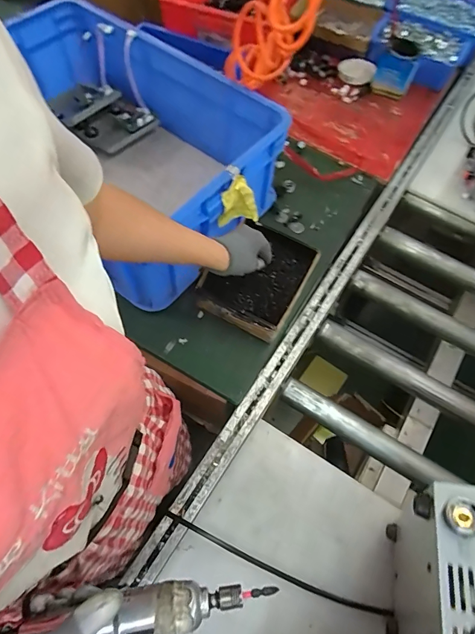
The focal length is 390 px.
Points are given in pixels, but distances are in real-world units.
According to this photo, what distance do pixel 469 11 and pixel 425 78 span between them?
0.835ft

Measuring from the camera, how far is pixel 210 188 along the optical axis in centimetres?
65.9

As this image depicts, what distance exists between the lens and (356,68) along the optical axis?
1099mm

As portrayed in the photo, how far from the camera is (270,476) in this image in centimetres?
62.6

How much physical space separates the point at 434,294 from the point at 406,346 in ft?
0.590

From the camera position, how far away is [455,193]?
93.6 centimetres

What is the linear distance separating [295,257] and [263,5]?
38.1cm

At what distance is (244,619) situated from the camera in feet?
1.732

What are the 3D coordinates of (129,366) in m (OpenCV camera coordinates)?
(-0.079, 0.036, 0.287)

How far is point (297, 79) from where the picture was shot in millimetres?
1086

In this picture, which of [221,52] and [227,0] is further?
[227,0]

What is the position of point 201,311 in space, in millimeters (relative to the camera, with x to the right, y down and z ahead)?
(-67, -9, 747)

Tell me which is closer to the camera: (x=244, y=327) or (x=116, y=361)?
(x=116, y=361)

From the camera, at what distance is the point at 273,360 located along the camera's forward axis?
2.335 feet

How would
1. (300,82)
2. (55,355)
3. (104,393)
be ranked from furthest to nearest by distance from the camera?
(300,82) > (104,393) > (55,355)

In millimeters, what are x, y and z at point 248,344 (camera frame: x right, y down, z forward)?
(22, 52, 726)

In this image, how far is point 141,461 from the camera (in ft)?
1.439

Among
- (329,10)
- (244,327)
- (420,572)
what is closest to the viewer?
(420,572)

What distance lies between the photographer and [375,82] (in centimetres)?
108.5

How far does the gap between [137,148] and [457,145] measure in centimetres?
80.1

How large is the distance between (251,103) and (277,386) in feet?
1.764

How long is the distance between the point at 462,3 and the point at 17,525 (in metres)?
1.629

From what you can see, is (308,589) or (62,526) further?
(308,589)
